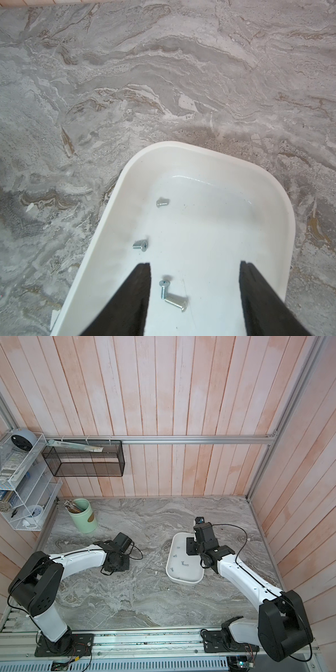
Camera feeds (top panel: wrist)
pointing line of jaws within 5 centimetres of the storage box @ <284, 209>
no
